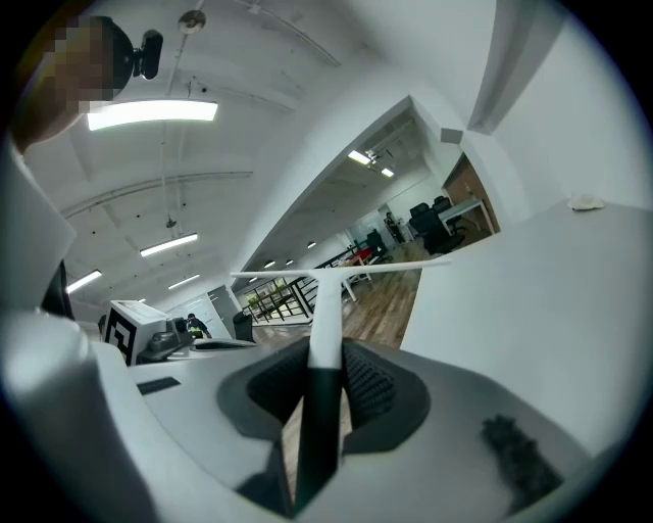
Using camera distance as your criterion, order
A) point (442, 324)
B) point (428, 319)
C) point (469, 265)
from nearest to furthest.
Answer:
point (442, 324) → point (428, 319) → point (469, 265)

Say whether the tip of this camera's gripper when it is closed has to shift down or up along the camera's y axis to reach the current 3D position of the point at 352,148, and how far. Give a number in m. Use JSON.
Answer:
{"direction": "up", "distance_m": 1.515}

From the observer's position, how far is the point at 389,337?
1545 millimetres

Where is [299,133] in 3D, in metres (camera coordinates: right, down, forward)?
(-0.435, -1.944, 1.858)

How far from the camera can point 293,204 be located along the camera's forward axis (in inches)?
96.26

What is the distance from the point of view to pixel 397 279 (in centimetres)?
304.1

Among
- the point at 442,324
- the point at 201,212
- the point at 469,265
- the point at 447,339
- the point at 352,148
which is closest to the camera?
the point at 447,339

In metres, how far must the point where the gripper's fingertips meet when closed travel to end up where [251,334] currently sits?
2.648

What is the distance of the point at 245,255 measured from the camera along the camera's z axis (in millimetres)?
4125

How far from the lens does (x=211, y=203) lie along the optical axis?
9.592ft

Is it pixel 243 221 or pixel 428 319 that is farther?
pixel 243 221

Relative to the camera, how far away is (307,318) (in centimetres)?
340.5

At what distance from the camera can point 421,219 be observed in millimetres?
2260

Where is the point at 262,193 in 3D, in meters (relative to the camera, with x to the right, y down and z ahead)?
(-1.314, -1.416, 2.772)

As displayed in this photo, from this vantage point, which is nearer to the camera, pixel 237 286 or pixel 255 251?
pixel 255 251

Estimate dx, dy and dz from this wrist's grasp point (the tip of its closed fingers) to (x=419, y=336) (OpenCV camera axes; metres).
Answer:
(0.265, 0.151, 0.273)

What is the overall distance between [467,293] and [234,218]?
15.645 ft

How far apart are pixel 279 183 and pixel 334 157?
1.167 m

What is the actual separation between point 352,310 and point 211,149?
3.712 m

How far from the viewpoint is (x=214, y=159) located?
198.7 cm

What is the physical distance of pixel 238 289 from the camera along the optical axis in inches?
181.36

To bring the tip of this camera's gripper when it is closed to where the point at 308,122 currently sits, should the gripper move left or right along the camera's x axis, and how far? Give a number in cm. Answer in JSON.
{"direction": "left", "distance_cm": 27.9}

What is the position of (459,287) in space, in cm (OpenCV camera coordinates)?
(47.3, 8.2, 45.9)

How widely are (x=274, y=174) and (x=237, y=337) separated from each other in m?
2.888

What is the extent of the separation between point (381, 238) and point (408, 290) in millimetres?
2897

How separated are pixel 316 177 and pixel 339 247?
3.732 m

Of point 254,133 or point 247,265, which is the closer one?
point 254,133
